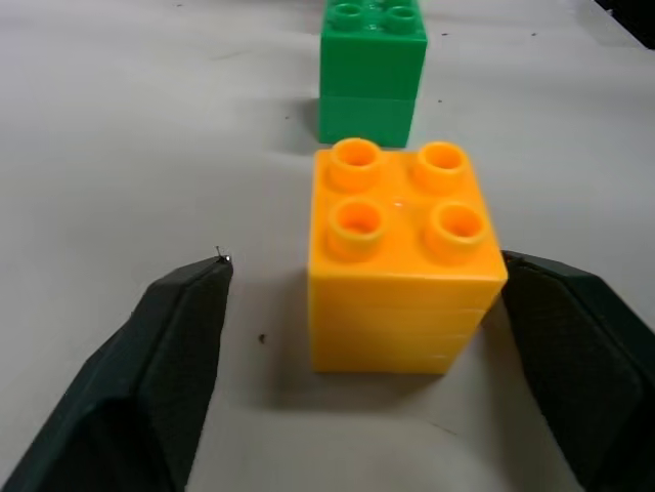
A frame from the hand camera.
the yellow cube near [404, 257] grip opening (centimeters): 3
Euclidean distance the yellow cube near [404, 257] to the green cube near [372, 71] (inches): 3
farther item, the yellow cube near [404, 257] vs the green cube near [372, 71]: green cube
